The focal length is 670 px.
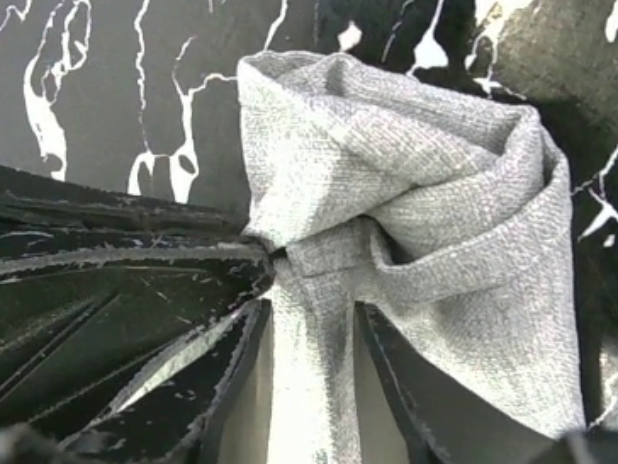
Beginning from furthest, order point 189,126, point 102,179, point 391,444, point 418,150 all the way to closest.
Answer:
point 102,179 → point 189,126 → point 418,150 → point 391,444

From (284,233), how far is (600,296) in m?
0.071

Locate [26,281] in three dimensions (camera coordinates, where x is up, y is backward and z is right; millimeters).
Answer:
(-8, -111, -47)

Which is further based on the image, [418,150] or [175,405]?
[418,150]

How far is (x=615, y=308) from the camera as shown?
14.4cm

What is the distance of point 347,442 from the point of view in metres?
0.154

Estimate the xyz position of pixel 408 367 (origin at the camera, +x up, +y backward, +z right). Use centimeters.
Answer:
(-2.1, -10.1, 1.5)

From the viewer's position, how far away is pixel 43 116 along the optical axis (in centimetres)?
22.7

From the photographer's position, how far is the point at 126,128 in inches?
8.16

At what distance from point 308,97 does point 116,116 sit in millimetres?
100

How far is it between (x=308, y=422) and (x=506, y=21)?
0.101 metres

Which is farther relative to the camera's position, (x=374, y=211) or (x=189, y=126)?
(x=189, y=126)

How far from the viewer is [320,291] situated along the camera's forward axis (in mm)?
144

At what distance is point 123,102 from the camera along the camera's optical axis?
20.5cm

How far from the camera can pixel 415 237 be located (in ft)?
0.436

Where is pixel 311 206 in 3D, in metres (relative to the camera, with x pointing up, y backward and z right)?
(0.005, -0.132, 0.001)

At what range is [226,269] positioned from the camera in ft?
0.448

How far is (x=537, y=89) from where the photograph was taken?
0.459 ft

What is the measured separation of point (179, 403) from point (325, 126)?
6.1 centimetres

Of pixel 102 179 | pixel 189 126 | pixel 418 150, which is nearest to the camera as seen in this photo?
pixel 418 150

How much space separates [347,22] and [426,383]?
96mm

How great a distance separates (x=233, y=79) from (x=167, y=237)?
67 millimetres

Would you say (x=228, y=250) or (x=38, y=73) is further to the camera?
(x=38, y=73)
